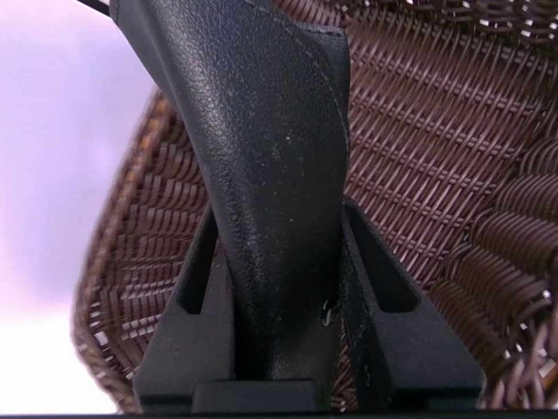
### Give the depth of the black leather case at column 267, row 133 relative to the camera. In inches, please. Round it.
3 in

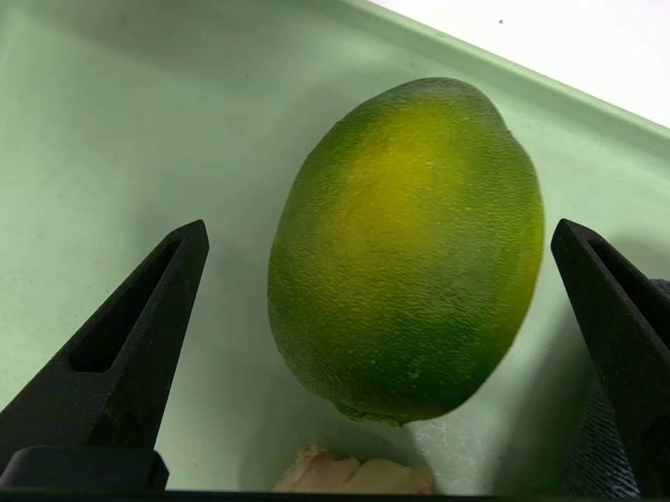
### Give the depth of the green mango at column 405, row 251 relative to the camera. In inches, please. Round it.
3 in

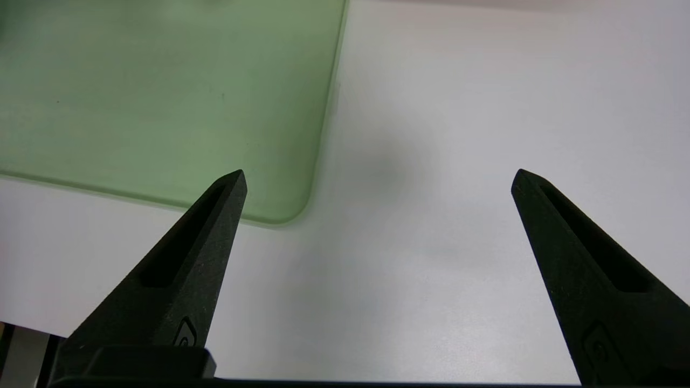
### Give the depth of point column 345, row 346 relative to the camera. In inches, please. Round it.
12 in

